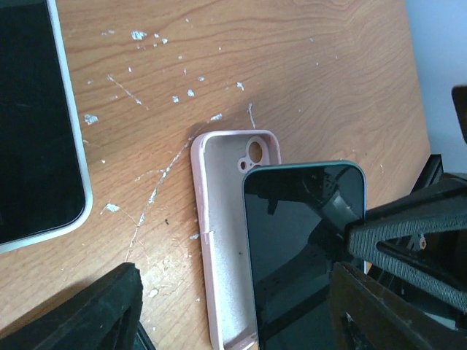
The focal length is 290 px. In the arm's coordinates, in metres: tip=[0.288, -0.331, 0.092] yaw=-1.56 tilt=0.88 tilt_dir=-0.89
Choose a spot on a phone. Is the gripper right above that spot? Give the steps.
Phone: at (300, 205)
Where the gripper would land: (132, 246)
Offset right in the image ≈ 0.077 m
Offset up in the image ≈ 0.021 m
Image right, in the arm's axes = (cos(yaw), sin(yaw)) = (cos(-1.56), sin(-1.56)) = (0.011, -1.000)
Image up, in the arm's axes = (-sin(yaw), cos(yaw)) = (1.000, 0.011)
Move = offset right · image right + offset up · image up = 0.077 · (0.011, -1.000) + 0.021 · (1.000, 0.011) = (0.022, -0.077) m
New position = tip + move = (0.288, -0.331) + (0.022, -0.077) = (0.310, -0.408) m
Length of the move = √(0.022² + (-0.077)²) = 0.080 m
Lined up (within 0.02 m)? 0.080 ≥ 0.02, so no
